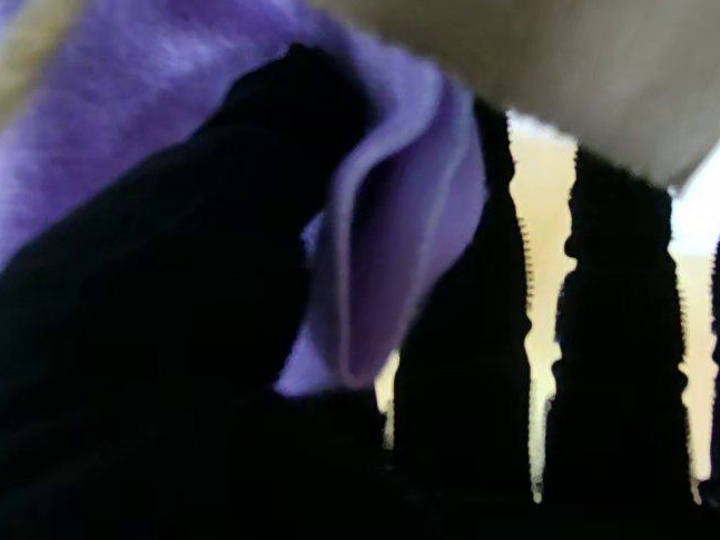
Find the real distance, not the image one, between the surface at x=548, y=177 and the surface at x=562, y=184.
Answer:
I'd say 0.012 m.
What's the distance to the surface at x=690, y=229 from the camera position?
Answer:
Around 0.420 m.
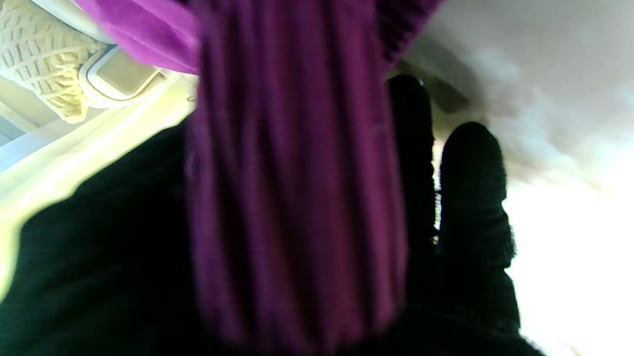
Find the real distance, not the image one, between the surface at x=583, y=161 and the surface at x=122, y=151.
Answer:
I'd say 0.695 m.
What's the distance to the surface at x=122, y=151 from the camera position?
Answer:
Around 0.584 m.
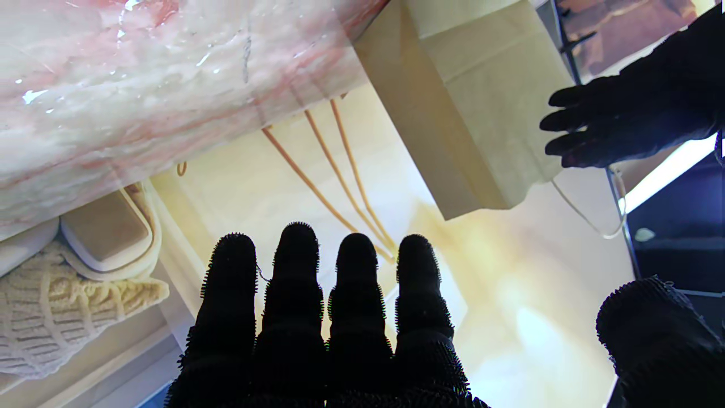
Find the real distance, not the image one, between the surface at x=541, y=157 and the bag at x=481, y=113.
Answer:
I'd say 0.105 m.
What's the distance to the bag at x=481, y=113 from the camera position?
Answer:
Around 0.351 m.
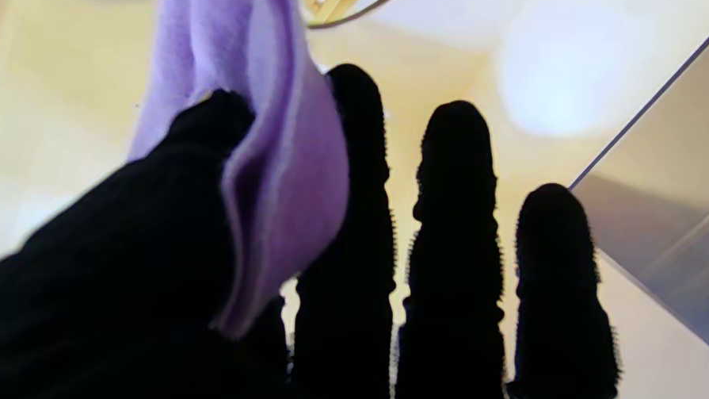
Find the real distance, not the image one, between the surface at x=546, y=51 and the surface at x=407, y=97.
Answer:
I'd say 0.140 m.
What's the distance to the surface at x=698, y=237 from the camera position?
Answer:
Around 0.460 m.
